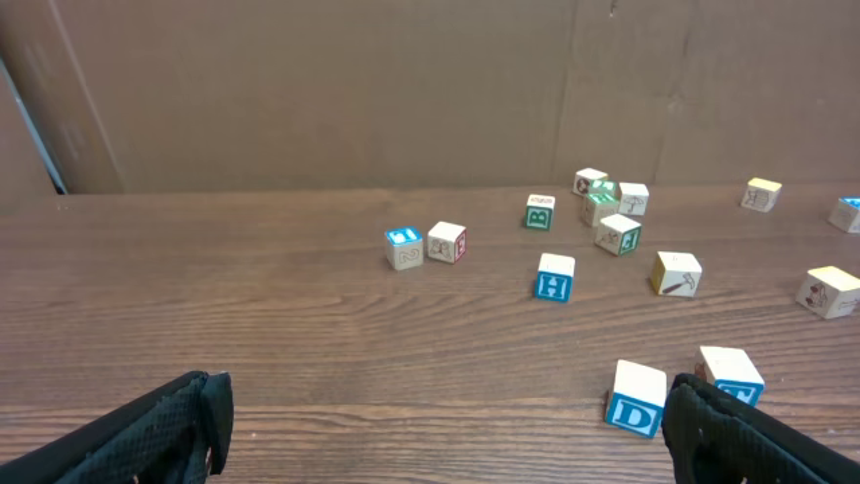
Suppose a robot must pull the pale wooden alphabet cube at (727, 370), not push it, so it ends up further off-centre in the image. Which side of the pale wooden alphabet cube at (727, 370) should the gripper hold, right or left?
right
To tow the pale wooden alphabet cube at (727, 370) closer to the centre of the photo, which side of it should the rope be tied to, left or right?
left
